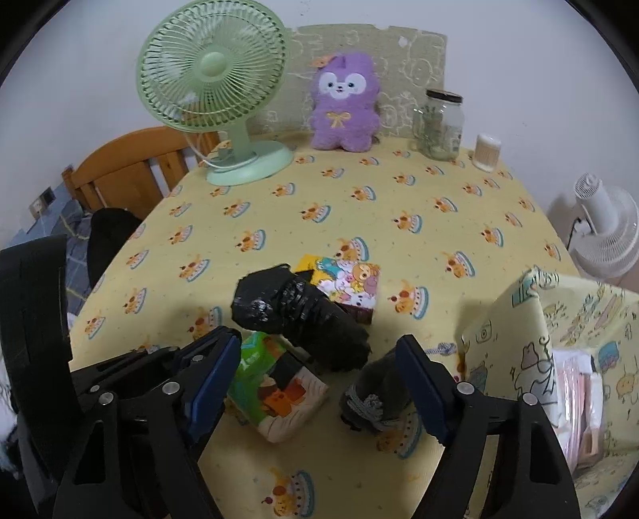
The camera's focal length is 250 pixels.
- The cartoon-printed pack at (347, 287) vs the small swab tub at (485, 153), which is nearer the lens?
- The cartoon-printed pack.
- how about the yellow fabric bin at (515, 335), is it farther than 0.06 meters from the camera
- Yes.
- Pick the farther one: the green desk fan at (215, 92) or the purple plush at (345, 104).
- The purple plush.
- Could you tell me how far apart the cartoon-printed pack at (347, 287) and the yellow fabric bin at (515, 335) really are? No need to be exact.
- 0.13 meters.
